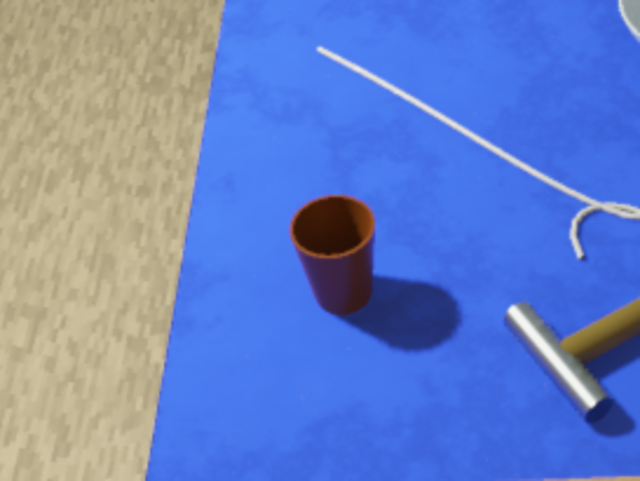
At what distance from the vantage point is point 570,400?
995 millimetres

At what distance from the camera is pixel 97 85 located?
8.067 ft

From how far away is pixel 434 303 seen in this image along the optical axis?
1.094 metres

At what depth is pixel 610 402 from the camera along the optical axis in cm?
99.0
